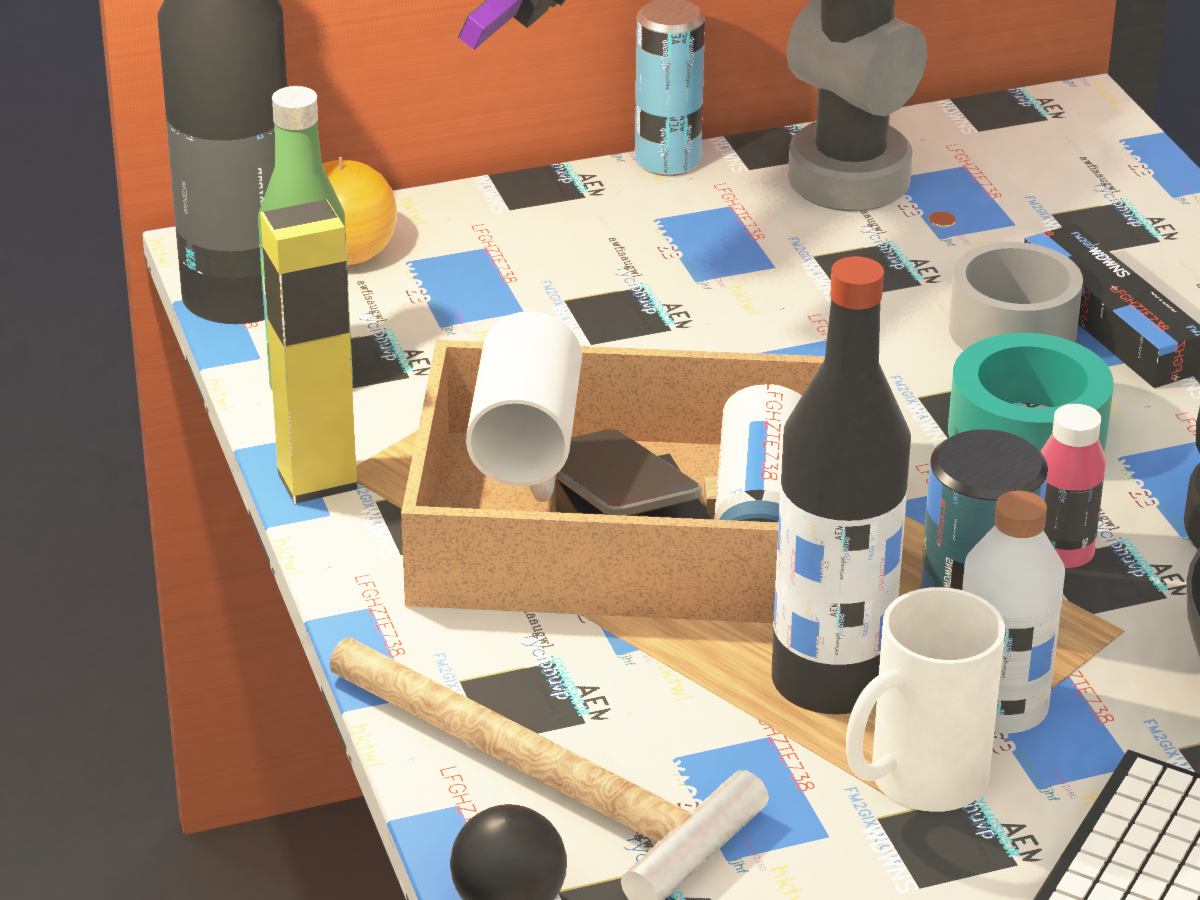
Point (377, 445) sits 2.14 m from the camera.
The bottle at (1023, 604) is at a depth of 1.84 m.
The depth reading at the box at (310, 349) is 2.02 m.
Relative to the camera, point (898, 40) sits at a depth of 2.33 m.
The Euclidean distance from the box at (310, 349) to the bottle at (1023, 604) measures 0.50 m.
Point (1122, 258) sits 2.35 m from the camera.
